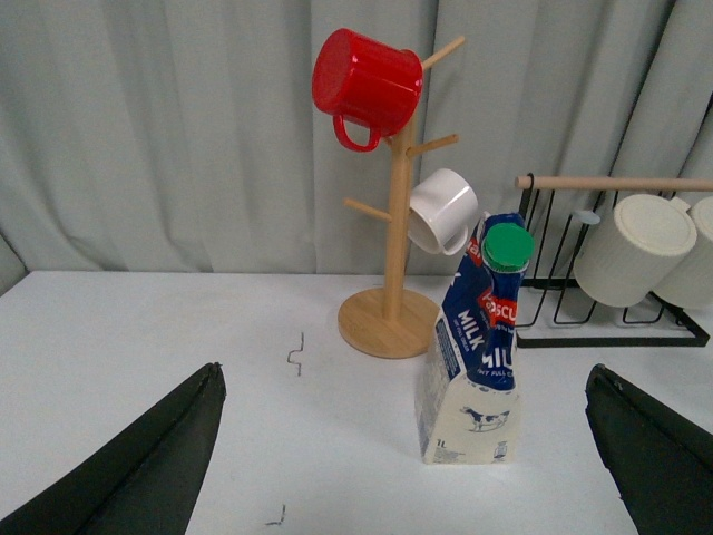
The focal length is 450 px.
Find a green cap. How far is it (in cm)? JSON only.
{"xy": [508, 244], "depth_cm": 28.3}
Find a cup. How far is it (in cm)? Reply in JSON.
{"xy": [443, 201], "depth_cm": 47.0}
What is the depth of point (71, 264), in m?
0.630
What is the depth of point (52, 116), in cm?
49.4
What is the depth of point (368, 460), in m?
0.380
